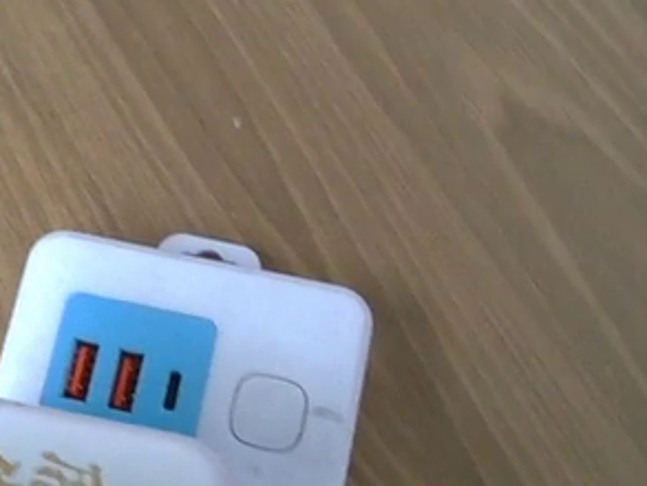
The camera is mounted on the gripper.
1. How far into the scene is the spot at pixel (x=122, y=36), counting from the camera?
23.8 centimetres.
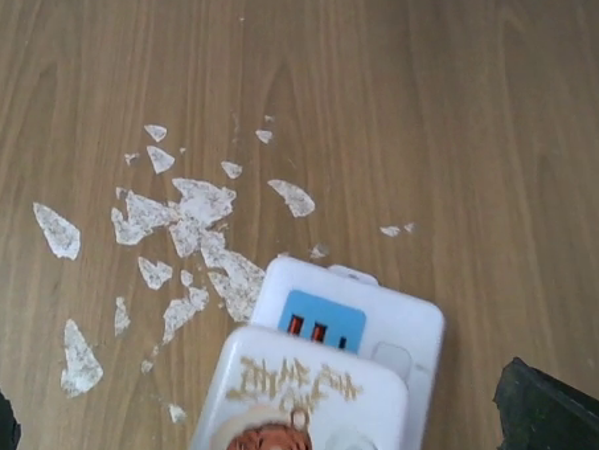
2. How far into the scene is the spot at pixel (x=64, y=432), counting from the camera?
21.4 centimetres.
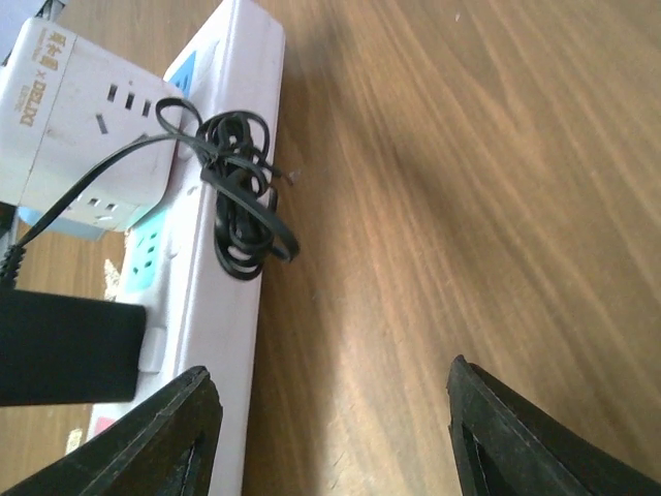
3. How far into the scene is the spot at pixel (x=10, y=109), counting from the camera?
12.8 centimetres.
